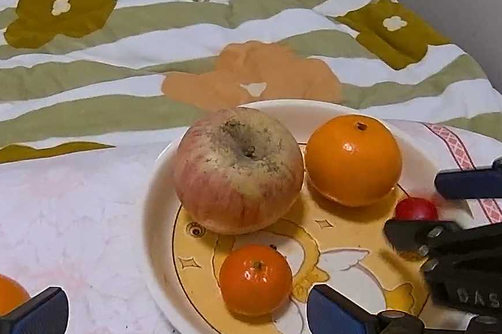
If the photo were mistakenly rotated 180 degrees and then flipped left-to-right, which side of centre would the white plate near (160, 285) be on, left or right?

Left

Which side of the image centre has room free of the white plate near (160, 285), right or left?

Right

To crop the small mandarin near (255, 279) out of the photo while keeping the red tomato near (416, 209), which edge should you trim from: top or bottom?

Bottom

